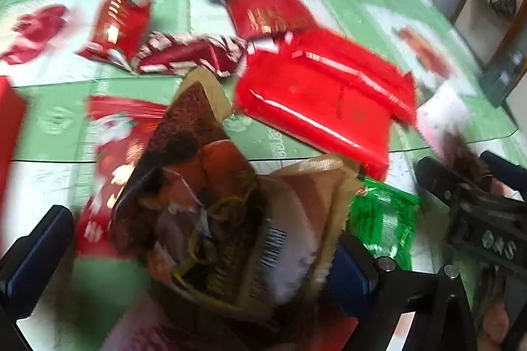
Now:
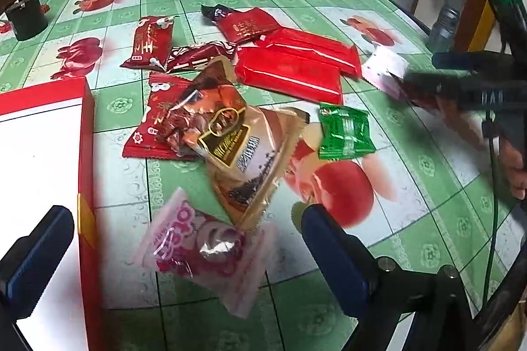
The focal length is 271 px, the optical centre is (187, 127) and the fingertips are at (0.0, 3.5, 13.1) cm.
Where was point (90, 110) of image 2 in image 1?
[11, 123]
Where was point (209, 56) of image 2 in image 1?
[198, 59]
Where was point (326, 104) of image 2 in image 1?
[365, 179]
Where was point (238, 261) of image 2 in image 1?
out of view
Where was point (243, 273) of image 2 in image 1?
out of view
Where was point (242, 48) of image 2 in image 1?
[256, 51]
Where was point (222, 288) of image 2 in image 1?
out of view
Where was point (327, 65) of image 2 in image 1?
[375, 103]
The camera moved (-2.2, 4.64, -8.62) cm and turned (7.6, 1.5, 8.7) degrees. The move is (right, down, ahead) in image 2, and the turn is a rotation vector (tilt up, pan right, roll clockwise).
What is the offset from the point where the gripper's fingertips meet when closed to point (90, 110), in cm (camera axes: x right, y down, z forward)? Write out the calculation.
In image 1: (11, 123)
Lens distortion: too large to triangulate
Depth ~ 20.9 cm
Right of the camera ~ -7.8 cm
Down from the camera ~ -1.4 cm
From the fingertips = (right, down, depth) - fingertips = (-7.8, -1.4, 20.9) - (0.0, 3.5, 13.1) = (-7.8, -4.9, 7.8) cm
Would closing now pinch that exact spot? no
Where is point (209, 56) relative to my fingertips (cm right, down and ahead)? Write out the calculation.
In image 1: (198, 59)
Lens distortion: small
Corrected for the turn = (198, 59) rotated by (-7.6, -1.5, -8.7) degrees = (183, 96)
Disparity in y = 96 - 56 = 40 px
Pixels from centre = 96 - 127 = -31 px
Depth = (focal length * move down - pixels from centre * move ahead) / disparity = (271 * 4.64 - (-31) * (-8.62)) / 40 = (1257.44 - 267.22) / 40 = 990.22 / 40 = 24.8 cm
Right of the camera ~ 2.0 cm
Down from the camera ~ -6.7 cm
From the fingertips = (right, down, depth) - fingertips = (2.0, -6.7, 24.8) - (0.0, 3.5, 13.1) = (2.0, -10.2, 11.7) cm
Would closing now pinch that exact spot? no
